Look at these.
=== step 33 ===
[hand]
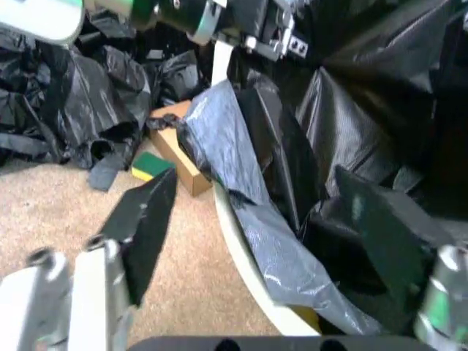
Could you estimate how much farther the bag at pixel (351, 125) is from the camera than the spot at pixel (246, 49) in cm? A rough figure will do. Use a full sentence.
Along the depth axis, the bag at pixel (351, 125) lies beyond the spot at pixel (246, 49) by 4 cm.
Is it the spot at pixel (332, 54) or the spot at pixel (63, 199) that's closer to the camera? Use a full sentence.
When the spot at pixel (332, 54) and the spot at pixel (63, 199) are compared by distance to the camera, the closer is the spot at pixel (332, 54).
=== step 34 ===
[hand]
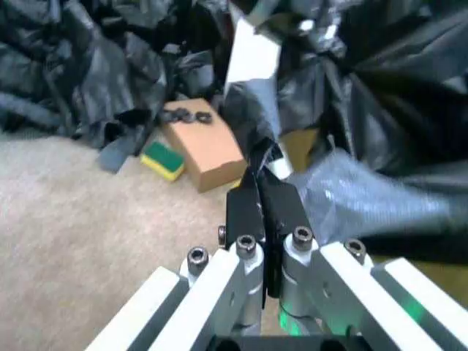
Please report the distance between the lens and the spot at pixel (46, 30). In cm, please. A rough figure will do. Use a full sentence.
The camera's distance to the spot at pixel (46, 30) comes out to 65 cm.
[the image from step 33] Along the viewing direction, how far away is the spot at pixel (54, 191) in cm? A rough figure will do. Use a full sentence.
The estimated depth of the spot at pixel (54, 191) from the camera is 58 cm.
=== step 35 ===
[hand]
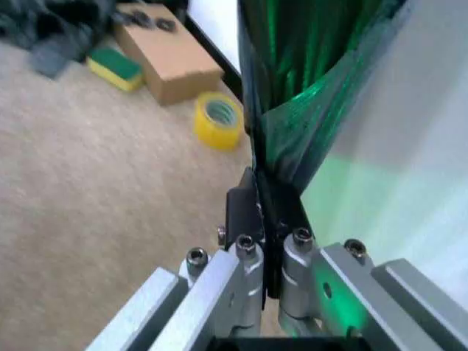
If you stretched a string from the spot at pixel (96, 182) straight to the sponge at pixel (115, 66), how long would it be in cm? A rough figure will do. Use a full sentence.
Taking depth into account, the spot at pixel (96, 182) and the sponge at pixel (115, 66) are 26 cm apart.
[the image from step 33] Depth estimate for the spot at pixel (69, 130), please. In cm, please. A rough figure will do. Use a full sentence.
The spot at pixel (69, 130) sits 62 cm from the camera.
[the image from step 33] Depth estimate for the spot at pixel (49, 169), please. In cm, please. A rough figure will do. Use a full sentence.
The spot at pixel (49, 169) sits 63 cm from the camera.
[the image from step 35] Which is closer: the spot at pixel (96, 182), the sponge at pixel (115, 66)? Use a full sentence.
Looking at the spot at pixel (96, 182) and the sponge at pixel (115, 66), what sits nearer the lens is the spot at pixel (96, 182).
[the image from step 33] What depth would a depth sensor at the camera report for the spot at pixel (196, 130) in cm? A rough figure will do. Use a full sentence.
The distance between the lens and the spot at pixel (196, 130) is 16 cm.
